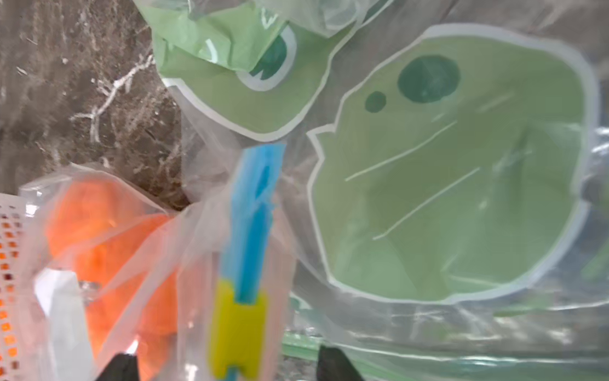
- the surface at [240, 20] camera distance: 176 millimeters
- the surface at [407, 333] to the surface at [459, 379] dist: 27 millimeters
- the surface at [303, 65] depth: 205 millimeters
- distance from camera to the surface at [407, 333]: 207 millimeters
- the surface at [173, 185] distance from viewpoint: 273 millimeters
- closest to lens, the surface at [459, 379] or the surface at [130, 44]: The surface at [459, 379]
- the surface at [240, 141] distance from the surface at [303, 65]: 64 millimeters
